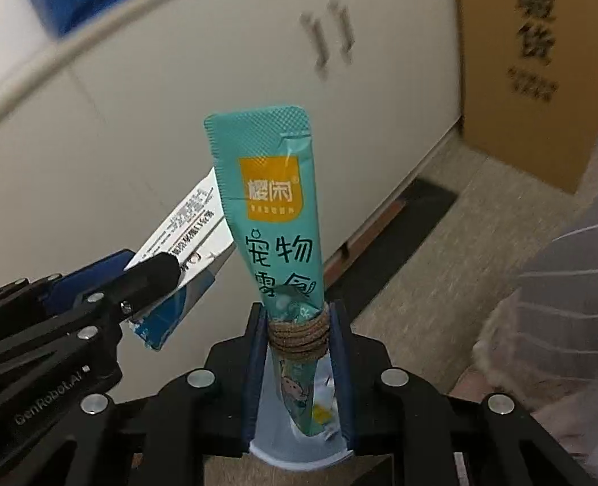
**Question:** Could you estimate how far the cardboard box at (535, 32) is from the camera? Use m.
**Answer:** Roughly 0.597 m

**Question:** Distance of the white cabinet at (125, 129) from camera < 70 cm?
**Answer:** Yep

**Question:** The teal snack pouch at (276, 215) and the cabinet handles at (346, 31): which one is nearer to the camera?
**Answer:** The teal snack pouch

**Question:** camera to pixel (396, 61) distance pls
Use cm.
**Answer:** Roughly 67.6 cm

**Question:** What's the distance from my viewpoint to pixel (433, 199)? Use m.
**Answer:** Roughly 0.978 m

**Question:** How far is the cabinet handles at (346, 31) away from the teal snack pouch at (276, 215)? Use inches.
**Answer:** Roughly 23.3 in

